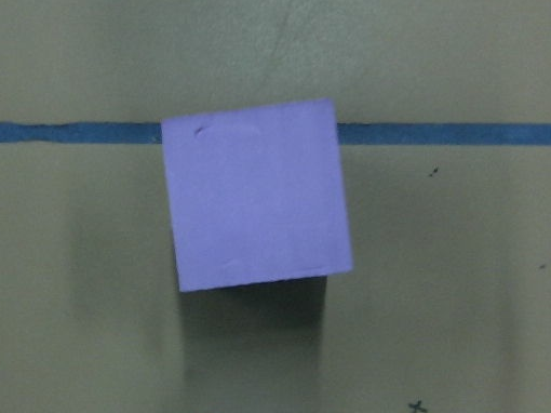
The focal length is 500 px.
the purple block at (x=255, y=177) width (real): 6.3 cm
